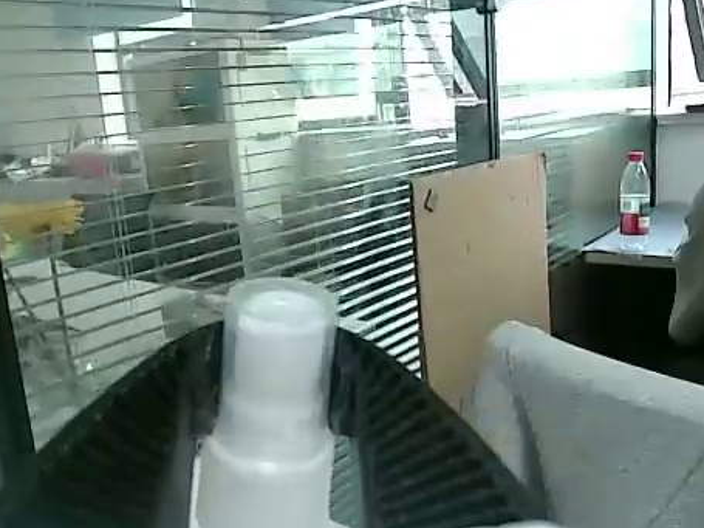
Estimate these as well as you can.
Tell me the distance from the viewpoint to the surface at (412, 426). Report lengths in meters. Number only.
0.105

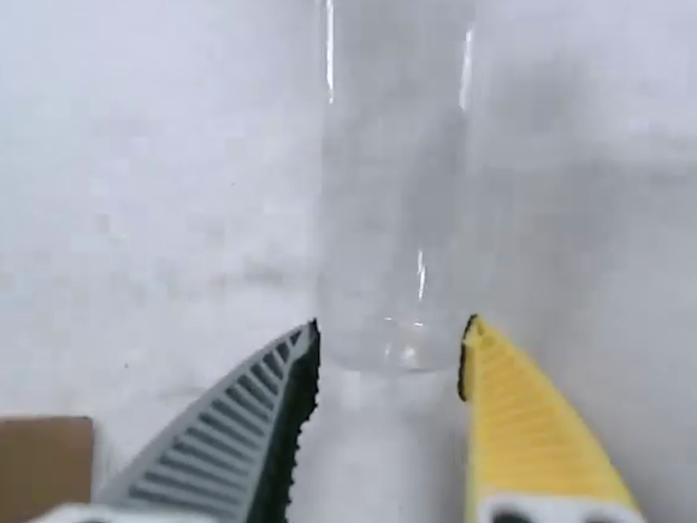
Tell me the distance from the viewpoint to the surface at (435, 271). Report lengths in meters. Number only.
0.165

